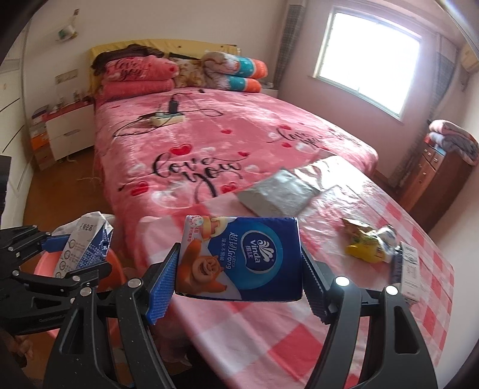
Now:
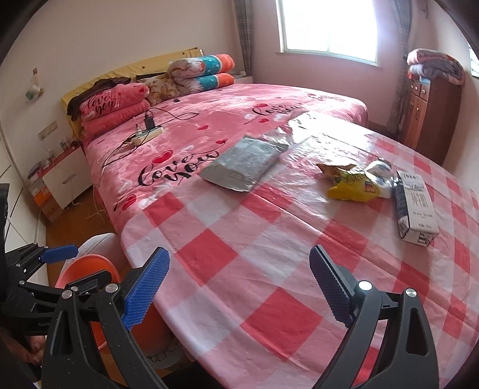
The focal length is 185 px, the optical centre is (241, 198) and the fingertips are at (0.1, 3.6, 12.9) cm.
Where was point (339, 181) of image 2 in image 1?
[358, 241]
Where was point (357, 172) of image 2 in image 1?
[372, 237]
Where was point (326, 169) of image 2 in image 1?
[349, 226]
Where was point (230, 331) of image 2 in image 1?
[258, 356]
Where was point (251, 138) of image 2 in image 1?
[289, 173]
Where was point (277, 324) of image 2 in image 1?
[295, 353]
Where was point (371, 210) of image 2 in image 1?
[374, 271]
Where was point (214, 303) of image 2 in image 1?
[246, 331]
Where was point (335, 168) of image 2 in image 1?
[356, 228]
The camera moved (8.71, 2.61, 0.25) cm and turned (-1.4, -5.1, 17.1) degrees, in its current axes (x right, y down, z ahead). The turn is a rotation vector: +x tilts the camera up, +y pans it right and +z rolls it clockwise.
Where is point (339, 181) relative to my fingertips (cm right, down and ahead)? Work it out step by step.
Same point in image 1: (358, 241)
Lens distortion: too large to triangulate
Estimated depth ≈ 23.9 cm
Right of the camera ≈ 14.3 cm
Down from the camera ≈ -2.4 cm
From the fingertips = (right, down, depth) - fingertips = (14.3, -2.4, 23.9) - (0.1, 3.6, 12.9) = (14.2, -6.0, 11.0) cm
Between the fingers? no
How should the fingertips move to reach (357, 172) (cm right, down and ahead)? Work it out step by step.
Same point in image 1: (372, 237)
Lens distortion: too large to triangulate
Estimated depth ≈ 22.4 cm
Right of the camera ≈ 16.6 cm
Down from the camera ≈ -3.6 cm
From the fingertips = (right, down, depth) - fingertips = (16.6, -3.6, 22.4) - (0.1, 3.6, 12.9) = (16.5, -7.2, 9.5) cm
Between the fingers? no
